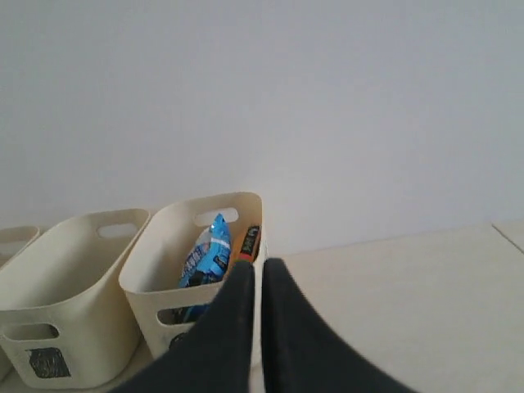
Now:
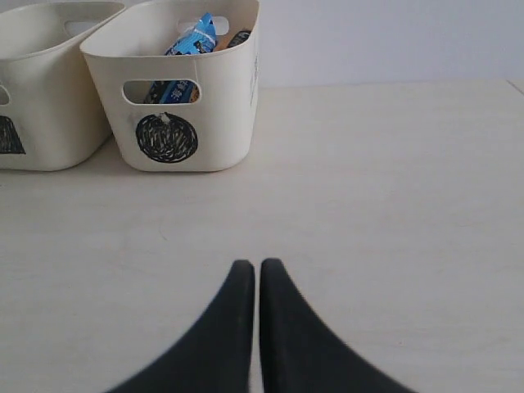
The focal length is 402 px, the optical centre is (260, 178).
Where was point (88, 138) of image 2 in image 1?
[125, 350]
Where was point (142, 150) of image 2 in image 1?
hidden
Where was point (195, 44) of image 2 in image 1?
[214, 260]
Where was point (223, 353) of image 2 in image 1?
on the gripper
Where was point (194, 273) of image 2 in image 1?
out of view
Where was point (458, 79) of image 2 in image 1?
[449, 227]
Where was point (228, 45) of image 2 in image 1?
[241, 250]
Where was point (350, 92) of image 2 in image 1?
[354, 252]
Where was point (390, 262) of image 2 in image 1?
out of view
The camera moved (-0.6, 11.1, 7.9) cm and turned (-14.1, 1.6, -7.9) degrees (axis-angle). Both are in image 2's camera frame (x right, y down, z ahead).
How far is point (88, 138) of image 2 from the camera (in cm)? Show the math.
Match in image 1: (125, 350)
Lens distortion: small
Without the rotation = (125, 350) rotated by (14.1, -1.6, 7.9) degrees = (107, 224)
Disparity in y = 224 - 138 = 86 px
Pixels from centre = 224 - 178 = 46 px
Depth = (focal length × move down - pixels from centre × move ahead) / disparity = (402 × 11.1 - 46 × 7.9) / 86 = (4462.2 - 363.4) / 86 = 4098.8 / 86 = 47.7 cm
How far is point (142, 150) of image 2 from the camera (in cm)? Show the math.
Match in image 1: hidden, so can't triangulate
Estimated depth ≈ 45.6 cm
